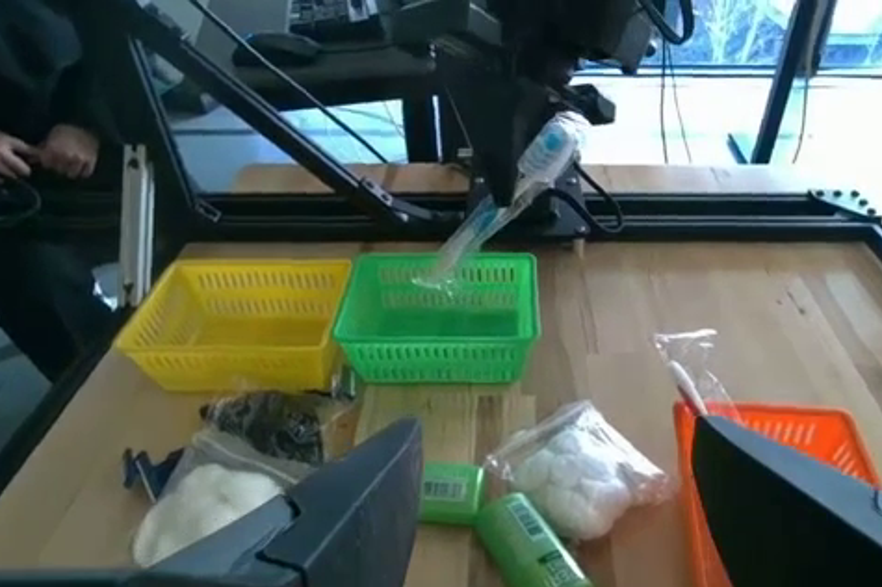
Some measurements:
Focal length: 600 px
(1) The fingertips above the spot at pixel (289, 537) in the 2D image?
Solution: Yes.
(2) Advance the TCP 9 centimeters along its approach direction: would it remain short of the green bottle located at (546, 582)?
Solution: Yes.
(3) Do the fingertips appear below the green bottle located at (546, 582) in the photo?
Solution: No.
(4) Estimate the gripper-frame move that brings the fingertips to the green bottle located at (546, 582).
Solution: 0.8 centimeters right, 18.4 centimeters down and 16.0 centimeters forward.
